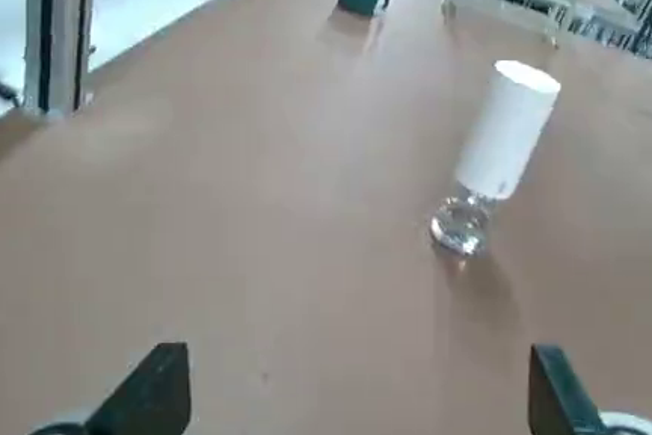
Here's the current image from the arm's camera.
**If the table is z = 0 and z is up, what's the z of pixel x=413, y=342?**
0.000 m

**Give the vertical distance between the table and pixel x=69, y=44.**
0.076 m

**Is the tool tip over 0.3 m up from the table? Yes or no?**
no

